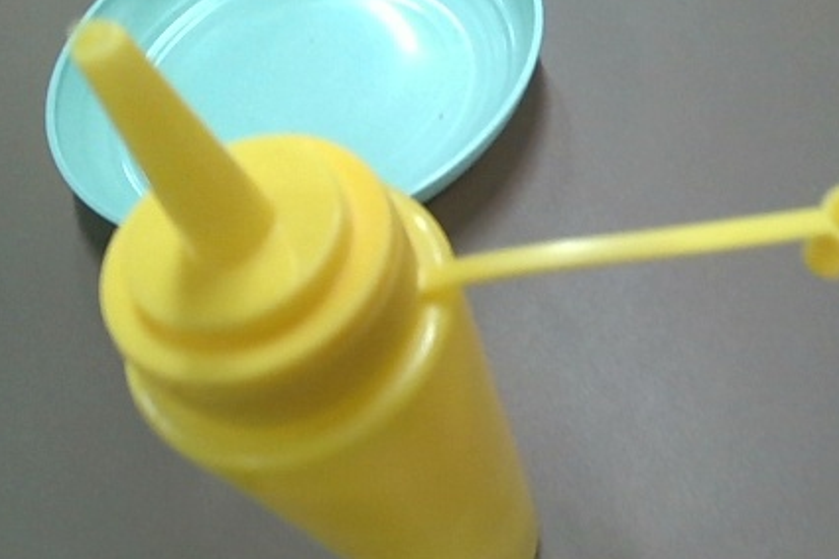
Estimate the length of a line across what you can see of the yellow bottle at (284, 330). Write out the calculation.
Actual size: about 4.2 cm
Opposite edges: (195, 461), (384, 185)
Apparent size = sqrt((384 - 195)^2 + (461 - 185)^2) = 335 px
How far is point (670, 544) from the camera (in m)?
0.21
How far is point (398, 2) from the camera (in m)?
0.34
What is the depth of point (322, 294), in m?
0.09
